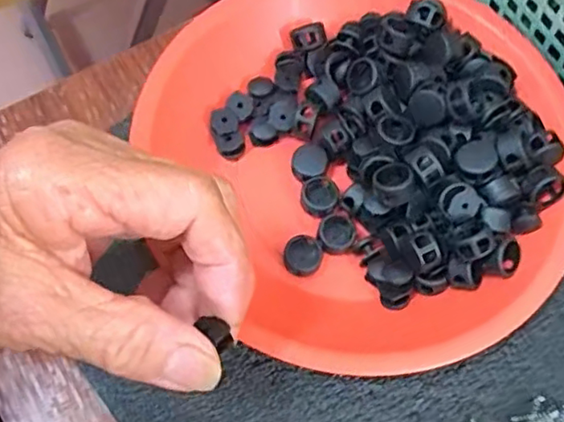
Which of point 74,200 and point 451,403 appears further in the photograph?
point 451,403

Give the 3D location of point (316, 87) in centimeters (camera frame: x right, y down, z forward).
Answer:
(1.7, -5.9, 29.4)

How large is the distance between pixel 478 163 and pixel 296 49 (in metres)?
0.11

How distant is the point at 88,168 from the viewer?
0.16 metres

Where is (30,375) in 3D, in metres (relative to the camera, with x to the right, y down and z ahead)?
(-0.111, 0.073, 0.261)

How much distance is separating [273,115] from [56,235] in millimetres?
149

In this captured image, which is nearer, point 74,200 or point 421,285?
point 74,200

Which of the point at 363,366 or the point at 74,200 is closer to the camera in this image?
the point at 74,200

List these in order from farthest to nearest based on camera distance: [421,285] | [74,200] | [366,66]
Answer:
[366,66] > [421,285] > [74,200]

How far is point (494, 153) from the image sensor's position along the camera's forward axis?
257 millimetres

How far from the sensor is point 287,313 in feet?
0.80

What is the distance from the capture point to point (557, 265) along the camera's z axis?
0.25 metres

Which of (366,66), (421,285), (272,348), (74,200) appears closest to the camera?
(74,200)

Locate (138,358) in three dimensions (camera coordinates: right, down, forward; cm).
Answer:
(-4.1, 4.2, 17.0)

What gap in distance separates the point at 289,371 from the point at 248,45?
160mm

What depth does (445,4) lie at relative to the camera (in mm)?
304

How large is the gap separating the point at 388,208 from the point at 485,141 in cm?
5.1

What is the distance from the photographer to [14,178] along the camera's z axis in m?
0.16

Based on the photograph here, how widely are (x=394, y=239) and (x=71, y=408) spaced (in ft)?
0.52

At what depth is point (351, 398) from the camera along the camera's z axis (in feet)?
0.82

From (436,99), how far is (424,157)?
0.03 meters

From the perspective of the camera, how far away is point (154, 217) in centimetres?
16.7

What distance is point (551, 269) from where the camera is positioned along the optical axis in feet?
0.81
